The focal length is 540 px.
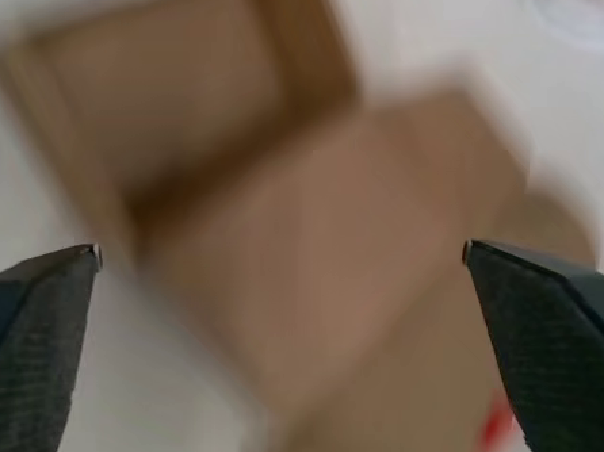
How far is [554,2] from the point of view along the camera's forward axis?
0.46 m

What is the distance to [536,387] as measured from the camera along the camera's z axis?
8.0cm

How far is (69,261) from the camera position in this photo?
84mm

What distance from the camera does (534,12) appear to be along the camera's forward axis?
44.8 cm

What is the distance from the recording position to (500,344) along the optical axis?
9.3 cm

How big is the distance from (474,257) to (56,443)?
0.259 ft

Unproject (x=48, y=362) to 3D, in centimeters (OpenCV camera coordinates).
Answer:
(-3.6, 1.9, 7.4)

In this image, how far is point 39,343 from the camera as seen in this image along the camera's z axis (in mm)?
71

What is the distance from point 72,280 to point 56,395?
18mm

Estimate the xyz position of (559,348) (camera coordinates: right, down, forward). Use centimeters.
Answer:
(3.4, 1.6, 7.5)

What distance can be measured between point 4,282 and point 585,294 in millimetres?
79

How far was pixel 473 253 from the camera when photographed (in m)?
0.10

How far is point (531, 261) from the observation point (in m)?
0.08

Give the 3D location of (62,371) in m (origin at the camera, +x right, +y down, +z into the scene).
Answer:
(-0.037, 0.023, 0.081)

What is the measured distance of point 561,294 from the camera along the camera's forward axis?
2.93 inches
